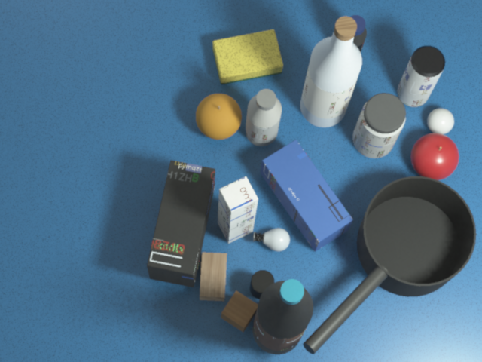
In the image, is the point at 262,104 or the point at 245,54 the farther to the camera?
the point at 245,54

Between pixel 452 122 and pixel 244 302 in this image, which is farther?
pixel 452 122

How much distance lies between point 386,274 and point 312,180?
187 mm

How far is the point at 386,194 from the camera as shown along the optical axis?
1.696 metres

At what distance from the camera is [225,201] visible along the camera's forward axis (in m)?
1.541

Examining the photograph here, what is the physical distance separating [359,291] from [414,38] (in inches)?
18.91

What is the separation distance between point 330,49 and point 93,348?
57.5 centimetres

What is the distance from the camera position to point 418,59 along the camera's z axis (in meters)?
1.668

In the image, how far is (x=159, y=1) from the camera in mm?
1831

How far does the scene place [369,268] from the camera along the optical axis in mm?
1667

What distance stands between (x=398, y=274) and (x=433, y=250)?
0.069m

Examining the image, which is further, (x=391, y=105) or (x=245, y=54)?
(x=245, y=54)

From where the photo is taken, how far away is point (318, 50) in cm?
158.8

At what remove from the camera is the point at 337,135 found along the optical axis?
1769 mm

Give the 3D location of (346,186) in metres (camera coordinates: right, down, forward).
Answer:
(0.169, 0.009, 1.744)

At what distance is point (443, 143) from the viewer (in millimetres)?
1699

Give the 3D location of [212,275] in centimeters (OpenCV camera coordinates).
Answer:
(-4.4, 14.5, 166.3)
